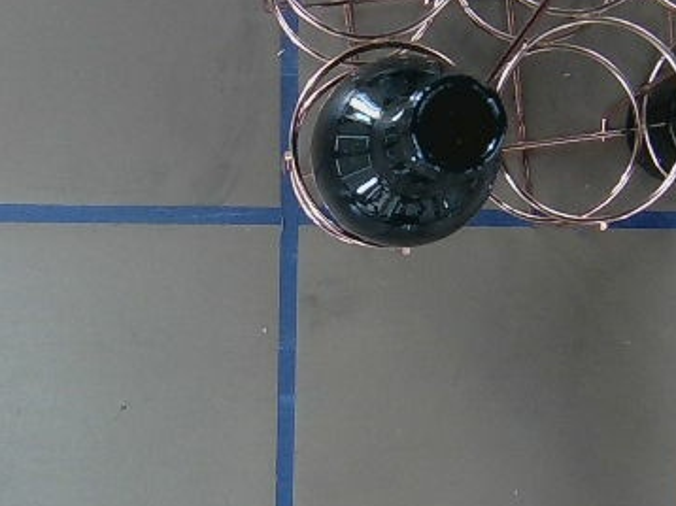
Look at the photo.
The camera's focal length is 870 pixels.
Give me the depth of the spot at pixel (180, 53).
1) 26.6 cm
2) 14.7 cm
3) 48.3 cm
3) 48.3 cm
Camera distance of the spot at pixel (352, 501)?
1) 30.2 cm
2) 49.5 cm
2) 49.5 cm
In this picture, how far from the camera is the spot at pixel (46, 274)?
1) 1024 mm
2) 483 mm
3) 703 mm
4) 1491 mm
2) 483 mm
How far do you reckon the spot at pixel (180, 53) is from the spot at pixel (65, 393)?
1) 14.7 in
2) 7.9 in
2) 7.9 in
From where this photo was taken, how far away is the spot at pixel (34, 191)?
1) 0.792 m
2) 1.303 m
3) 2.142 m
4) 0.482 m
4) 0.482 m
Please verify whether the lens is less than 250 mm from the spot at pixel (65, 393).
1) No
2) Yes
1) No
